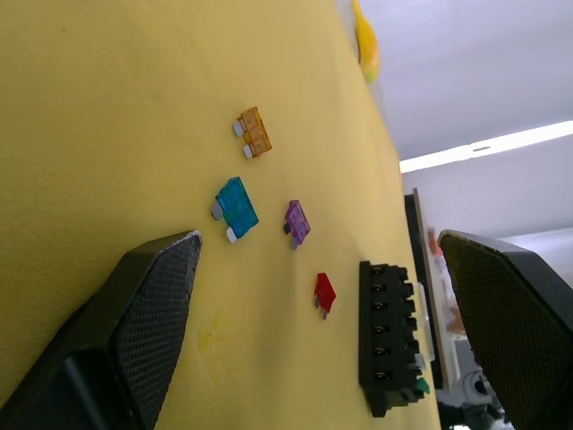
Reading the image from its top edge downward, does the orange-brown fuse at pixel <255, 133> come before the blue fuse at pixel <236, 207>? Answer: Yes.
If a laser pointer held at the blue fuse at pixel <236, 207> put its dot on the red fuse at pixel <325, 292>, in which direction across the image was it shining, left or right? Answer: Right.
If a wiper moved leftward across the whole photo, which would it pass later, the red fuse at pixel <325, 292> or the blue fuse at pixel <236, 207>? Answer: The blue fuse.
